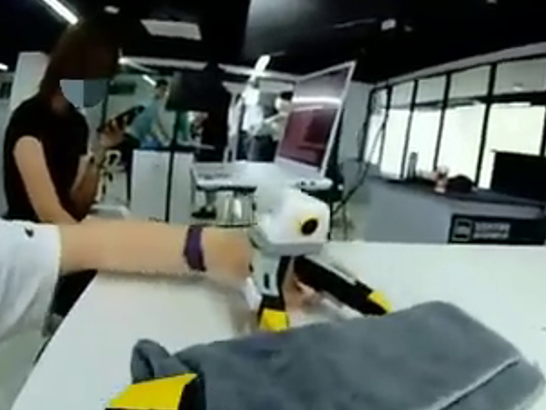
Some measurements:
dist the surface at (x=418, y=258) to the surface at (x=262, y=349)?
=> 54.4 centimeters
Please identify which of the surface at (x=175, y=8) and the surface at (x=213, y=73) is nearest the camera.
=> The surface at (x=213, y=73)
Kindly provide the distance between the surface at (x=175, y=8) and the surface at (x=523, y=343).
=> 532.6 centimeters
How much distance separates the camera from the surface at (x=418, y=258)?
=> 73.5 centimeters
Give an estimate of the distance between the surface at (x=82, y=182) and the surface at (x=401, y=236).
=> 227.5 centimeters
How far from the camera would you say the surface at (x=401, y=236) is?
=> 270.9 centimeters
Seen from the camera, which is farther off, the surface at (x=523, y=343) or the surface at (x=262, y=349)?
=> The surface at (x=523, y=343)
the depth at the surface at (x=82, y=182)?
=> 105.6 centimeters
